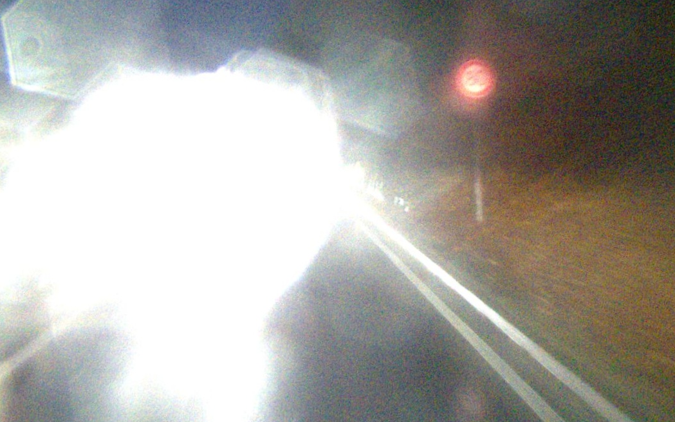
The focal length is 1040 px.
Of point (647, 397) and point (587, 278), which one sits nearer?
point (647, 397)

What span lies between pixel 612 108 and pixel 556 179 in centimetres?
184

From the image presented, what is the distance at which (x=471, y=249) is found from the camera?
47.3ft

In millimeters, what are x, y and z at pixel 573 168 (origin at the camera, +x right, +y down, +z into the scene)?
(3748, -656, 16573)

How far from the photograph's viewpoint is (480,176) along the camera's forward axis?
2112cm

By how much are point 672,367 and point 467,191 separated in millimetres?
13581

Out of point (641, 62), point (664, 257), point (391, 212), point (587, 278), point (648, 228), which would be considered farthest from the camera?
point (391, 212)

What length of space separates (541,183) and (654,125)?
2.62 m

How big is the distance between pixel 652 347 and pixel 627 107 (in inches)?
402

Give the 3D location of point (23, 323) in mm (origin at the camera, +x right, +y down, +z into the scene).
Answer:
(-2625, 892, 8713)

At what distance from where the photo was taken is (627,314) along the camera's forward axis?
8670 mm

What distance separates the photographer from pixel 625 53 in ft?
65.3

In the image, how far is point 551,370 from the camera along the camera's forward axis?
23.9 ft

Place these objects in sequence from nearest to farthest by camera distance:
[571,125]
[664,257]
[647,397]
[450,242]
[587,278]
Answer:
[647,397] → [664,257] → [587,278] → [450,242] → [571,125]

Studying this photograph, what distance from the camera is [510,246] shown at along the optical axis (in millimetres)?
14261

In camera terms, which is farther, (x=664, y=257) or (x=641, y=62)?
(x=641, y=62)

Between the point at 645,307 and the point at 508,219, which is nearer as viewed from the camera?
the point at 645,307

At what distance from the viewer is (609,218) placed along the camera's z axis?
12616 millimetres

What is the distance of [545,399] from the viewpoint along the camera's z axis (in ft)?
21.3

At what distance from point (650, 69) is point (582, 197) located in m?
4.12

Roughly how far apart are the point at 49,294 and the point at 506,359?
4672 millimetres

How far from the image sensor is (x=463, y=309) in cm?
970

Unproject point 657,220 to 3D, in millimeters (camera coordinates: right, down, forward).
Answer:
(3435, 98, 11235)
